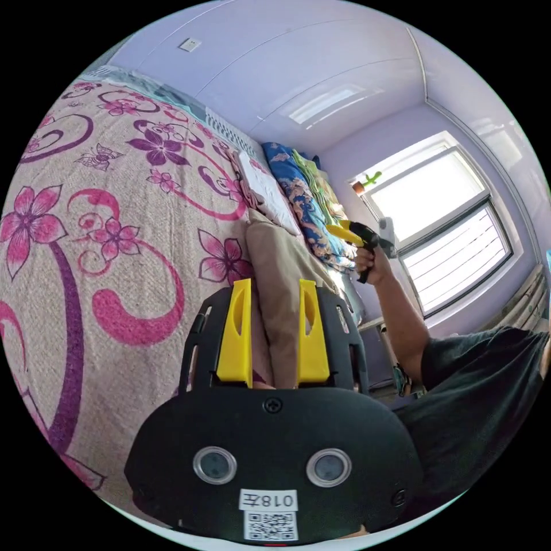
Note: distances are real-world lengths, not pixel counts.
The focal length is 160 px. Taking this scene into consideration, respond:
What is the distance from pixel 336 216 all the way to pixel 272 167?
587 mm

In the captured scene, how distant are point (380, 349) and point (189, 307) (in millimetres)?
1693

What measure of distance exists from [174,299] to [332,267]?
996 mm

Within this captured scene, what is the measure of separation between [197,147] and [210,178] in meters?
0.15

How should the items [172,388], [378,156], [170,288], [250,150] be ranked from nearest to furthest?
[172,388] < [170,288] < [250,150] < [378,156]

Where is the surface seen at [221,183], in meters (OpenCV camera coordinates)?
(-0.157, -0.277, 0.397)

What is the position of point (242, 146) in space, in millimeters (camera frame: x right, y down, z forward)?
(-225, -881, 829)

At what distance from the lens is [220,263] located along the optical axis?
0.28 m

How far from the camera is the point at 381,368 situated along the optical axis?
1.26 meters

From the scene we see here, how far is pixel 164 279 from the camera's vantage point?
0.18 m

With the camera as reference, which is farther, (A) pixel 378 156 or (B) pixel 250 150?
(A) pixel 378 156

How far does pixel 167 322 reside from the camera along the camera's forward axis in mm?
161

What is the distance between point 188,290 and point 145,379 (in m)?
0.12

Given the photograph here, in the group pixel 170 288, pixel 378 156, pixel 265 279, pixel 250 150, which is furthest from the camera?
pixel 378 156

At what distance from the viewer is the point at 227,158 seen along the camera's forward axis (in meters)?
0.50

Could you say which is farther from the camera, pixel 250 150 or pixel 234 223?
pixel 250 150

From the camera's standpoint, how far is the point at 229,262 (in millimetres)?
303

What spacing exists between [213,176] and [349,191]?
57.77 inches

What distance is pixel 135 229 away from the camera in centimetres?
16.2

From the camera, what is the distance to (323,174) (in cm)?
133.4

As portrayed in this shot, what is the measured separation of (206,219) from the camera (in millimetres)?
292

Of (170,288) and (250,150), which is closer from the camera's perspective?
(170,288)

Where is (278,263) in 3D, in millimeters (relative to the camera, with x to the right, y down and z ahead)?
(3, -34, 308)
